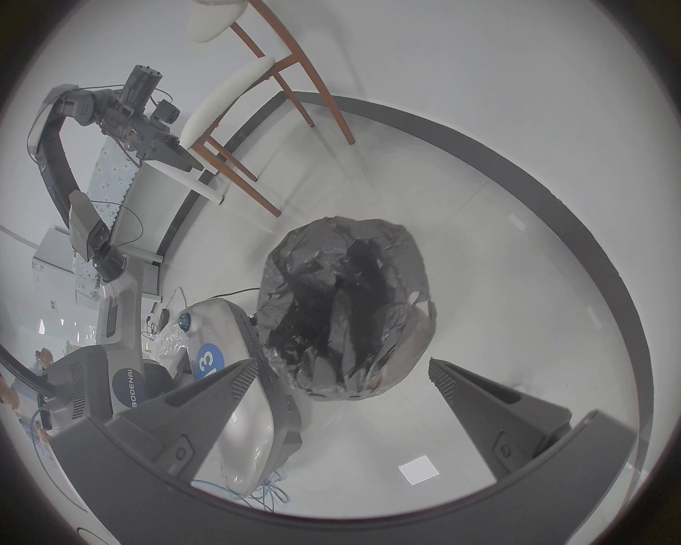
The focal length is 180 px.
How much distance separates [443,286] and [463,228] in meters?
0.149

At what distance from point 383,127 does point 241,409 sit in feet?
2.983

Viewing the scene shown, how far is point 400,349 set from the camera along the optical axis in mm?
171

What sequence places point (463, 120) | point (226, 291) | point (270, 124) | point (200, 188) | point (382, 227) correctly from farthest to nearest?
point (270, 124) > point (200, 188) > point (226, 291) > point (463, 120) > point (382, 227)

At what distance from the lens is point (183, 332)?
0.331 m

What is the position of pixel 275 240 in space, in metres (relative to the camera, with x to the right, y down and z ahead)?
(-0.238, -0.116, 0.647)

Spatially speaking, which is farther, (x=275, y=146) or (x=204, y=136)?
(x=275, y=146)

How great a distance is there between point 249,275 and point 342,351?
57.9cm

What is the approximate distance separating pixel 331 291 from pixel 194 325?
1.034 feet

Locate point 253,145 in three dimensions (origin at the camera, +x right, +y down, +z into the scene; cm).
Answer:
(-58.0, -85.0, 101.4)

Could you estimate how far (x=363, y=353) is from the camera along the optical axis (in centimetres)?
19.5

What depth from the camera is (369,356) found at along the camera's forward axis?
0.179m

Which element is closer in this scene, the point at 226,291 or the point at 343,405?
the point at 343,405

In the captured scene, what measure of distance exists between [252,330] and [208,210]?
1.132 meters

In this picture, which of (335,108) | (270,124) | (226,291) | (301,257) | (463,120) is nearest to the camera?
(301,257)

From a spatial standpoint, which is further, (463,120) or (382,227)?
(463,120)

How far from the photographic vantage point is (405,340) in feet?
0.566

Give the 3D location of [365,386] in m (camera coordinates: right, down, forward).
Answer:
(0.026, 0.116, 0.169)

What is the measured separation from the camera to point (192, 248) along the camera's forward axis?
40.40 inches

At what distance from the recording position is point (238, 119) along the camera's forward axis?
99.5 cm

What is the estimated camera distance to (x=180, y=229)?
4.209ft

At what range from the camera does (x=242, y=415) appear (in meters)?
0.251

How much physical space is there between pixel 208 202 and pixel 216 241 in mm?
492
